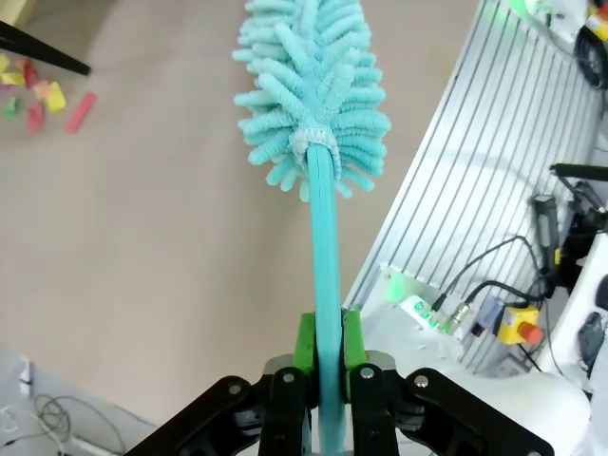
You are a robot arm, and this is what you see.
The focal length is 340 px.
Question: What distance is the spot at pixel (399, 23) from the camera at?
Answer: Roughly 355 mm from the viewpoint.

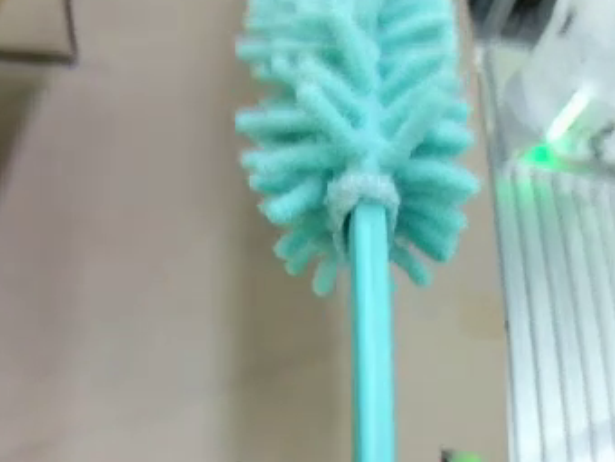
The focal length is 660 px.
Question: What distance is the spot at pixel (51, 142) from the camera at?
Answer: Roughly 523 mm from the viewpoint.

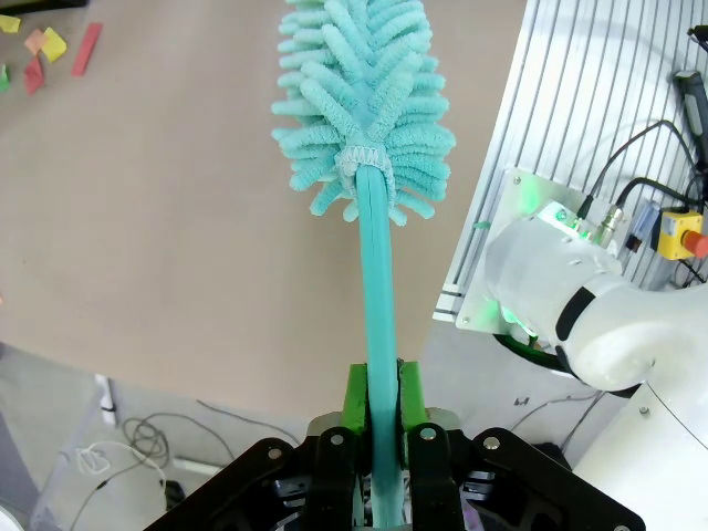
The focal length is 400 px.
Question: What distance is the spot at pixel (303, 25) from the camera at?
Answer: Roughly 147 mm from the viewpoint.

